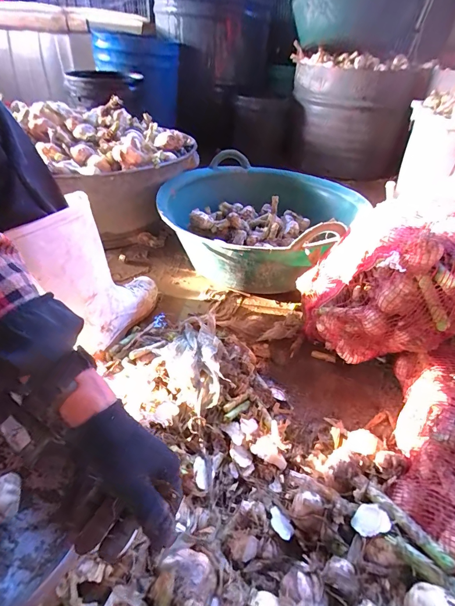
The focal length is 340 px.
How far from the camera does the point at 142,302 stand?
0.707 metres

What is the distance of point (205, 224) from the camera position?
881 millimetres

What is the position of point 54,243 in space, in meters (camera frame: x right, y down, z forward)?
(-0.254, -0.087, 0.497)

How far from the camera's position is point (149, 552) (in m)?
0.379

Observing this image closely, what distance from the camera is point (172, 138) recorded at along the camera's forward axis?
915mm

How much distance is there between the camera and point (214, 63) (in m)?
1.547

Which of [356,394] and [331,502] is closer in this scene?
[331,502]

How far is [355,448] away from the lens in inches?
19.44

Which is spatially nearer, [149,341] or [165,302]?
[149,341]

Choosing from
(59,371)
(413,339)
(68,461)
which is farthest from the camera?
(413,339)

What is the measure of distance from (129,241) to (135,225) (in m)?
0.151

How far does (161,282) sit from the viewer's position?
85.6 centimetres

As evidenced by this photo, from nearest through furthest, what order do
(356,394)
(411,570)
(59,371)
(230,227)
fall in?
(59,371)
(411,570)
(356,394)
(230,227)

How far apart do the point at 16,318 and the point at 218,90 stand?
5.476 feet

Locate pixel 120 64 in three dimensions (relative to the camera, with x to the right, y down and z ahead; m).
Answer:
(-0.428, -0.956, 1.360)

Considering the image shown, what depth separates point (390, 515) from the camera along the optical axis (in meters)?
0.387

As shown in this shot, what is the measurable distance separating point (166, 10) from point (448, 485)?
6.041 ft

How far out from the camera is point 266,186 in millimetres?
1102

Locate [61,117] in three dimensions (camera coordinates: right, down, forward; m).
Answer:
(-0.447, -0.500, 0.914)

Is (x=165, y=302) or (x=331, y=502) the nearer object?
(x=331, y=502)

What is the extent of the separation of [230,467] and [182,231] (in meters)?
0.456

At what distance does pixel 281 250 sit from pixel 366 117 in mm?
1124

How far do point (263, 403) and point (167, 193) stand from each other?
22.30 inches
